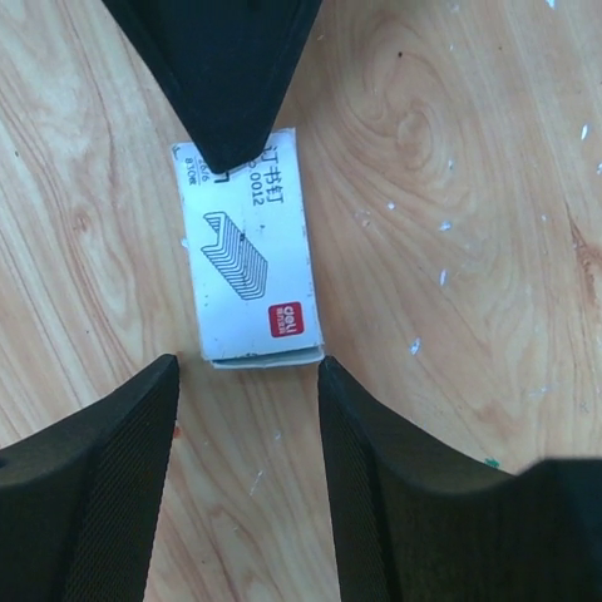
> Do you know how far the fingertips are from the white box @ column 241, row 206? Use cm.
Estimated at 4.5 cm.
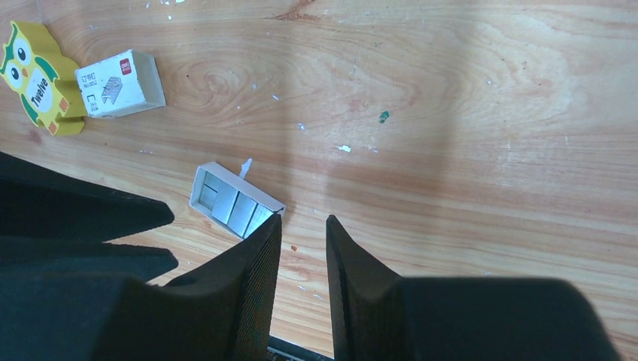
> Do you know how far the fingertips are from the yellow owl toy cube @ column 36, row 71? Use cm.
Estimated at 21.9 cm.
